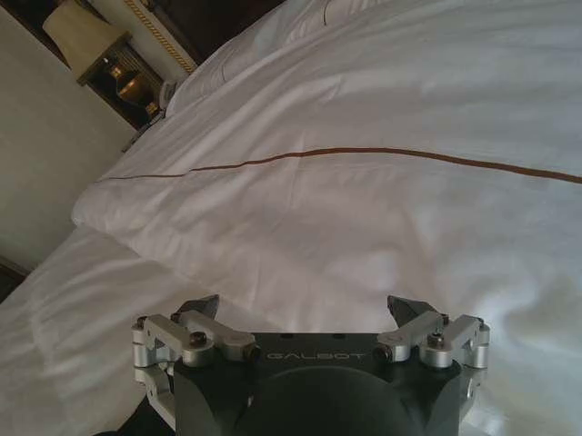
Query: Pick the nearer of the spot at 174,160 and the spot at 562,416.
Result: the spot at 562,416
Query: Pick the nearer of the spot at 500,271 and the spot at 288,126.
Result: the spot at 500,271
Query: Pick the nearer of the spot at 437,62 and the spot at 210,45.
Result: the spot at 437,62
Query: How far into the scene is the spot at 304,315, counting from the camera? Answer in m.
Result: 0.306 m
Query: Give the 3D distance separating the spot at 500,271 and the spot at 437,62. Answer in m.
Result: 0.224 m
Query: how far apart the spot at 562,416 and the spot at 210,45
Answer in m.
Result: 1.984 m
